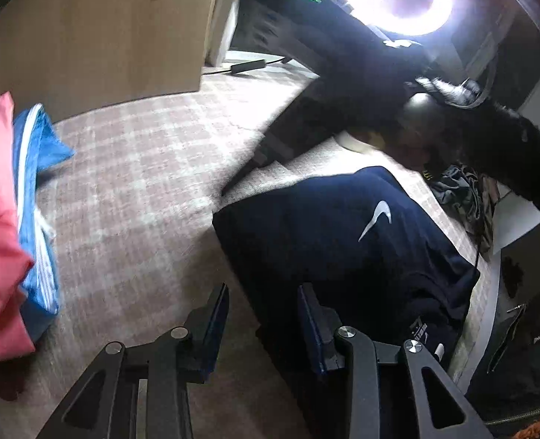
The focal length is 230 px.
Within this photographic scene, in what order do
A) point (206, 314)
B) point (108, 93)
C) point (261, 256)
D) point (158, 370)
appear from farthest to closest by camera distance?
1. point (108, 93)
2. point (261, 256)
3. point (206, 314)
4. point (158, 370)

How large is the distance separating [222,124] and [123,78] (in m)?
0.173

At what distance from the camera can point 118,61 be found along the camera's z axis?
7.99 inches

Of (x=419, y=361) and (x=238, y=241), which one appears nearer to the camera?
(x=419, y=361)

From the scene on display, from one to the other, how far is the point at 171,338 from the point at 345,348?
0.061 metres

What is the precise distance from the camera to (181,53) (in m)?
0.251

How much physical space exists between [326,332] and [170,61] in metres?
0.369

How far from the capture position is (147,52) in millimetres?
220

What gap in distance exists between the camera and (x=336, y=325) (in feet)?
0.260

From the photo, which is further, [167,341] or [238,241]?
[238,241]

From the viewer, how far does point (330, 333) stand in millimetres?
74

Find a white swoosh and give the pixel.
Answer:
(381, 210)

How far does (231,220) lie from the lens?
172 mm

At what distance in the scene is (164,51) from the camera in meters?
0.234

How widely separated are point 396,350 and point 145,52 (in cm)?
39.0

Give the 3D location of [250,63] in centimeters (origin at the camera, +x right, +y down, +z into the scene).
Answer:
(-4.3, -36.0, 43.3)

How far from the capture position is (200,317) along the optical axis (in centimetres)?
8.5

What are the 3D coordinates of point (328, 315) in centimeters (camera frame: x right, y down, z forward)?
(2.4, 4.0, 8.6)
